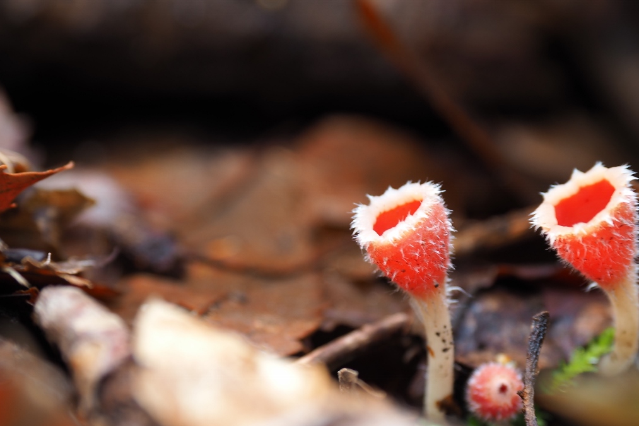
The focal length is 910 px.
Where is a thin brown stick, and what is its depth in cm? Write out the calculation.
Pixel: (354, 342)
Endpoints: (296, 363), (409, 316)
Size in the image = √((409 − 296)² + (363 − 316)²) = 122 px
Actual size ≈ 1.0 cm
Distance from the camera = focal length × actual size / size in the image = 910 × 1.0 / 122 = 7.5 cm
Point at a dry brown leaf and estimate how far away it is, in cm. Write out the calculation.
Pixel: (239, 302)
Endpoints: (125, 286), (322, 315)
Size in the image = √((322 − 125)² + (315 − 286)²) = 199 px
Actual size ≈ 1.9 cm
Distance from the camera = focal length × actual size / size in the image = 910 × 1.9 / 199 = 8.7 cm
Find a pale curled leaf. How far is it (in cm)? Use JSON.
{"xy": [224, 386], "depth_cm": 5.7}
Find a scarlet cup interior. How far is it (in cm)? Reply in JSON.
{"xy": [584, 204], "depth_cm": 7.6}
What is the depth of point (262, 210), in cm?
11.4
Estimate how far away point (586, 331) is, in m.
0.083
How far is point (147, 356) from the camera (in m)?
0.058
